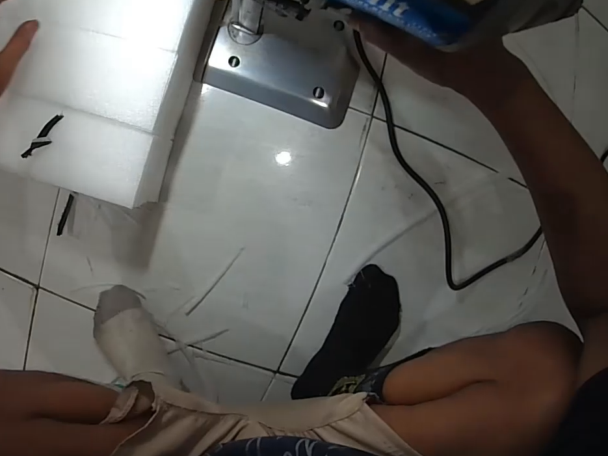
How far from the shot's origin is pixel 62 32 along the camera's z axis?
1.073ft

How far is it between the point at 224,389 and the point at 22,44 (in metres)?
0.56

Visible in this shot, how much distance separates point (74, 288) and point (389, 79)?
1.851 ft

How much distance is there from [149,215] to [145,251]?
0.06m

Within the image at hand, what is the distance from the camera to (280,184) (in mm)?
548

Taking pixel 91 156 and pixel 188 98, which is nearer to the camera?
pixel 91 156

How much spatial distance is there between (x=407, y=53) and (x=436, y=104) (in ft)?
1.00

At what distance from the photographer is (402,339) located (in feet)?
2.02

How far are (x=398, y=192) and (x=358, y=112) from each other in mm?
125

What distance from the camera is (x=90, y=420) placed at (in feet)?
0.90

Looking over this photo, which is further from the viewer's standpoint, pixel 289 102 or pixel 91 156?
pixel 289 102

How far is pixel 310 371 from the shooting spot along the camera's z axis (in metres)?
0.59

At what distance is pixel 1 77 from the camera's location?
0.886 feet

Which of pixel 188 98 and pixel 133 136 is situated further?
pixel 188 98

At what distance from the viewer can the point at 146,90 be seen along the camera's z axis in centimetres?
36.5

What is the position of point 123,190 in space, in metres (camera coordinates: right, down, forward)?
(-0.188, -0.039, 0.388)

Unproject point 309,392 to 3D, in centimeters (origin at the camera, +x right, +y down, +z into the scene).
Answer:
(2.4, 25.3, 59.1)

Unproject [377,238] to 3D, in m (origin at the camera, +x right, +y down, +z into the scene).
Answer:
(0.109, 0.016, 0.577)

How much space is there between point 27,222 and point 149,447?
1.328 feet

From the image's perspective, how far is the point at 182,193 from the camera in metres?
0.53

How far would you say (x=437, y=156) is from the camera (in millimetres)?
577
